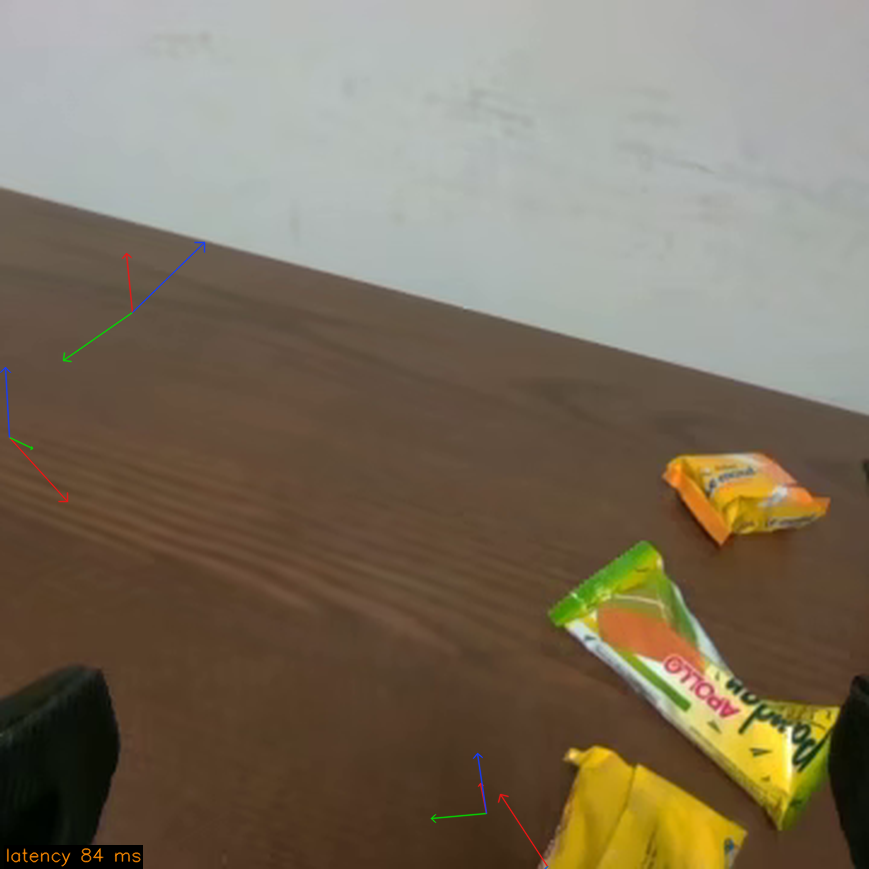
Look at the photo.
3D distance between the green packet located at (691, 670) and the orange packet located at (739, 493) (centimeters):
14.7
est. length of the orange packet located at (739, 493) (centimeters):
8.0
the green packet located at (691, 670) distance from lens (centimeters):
30.4
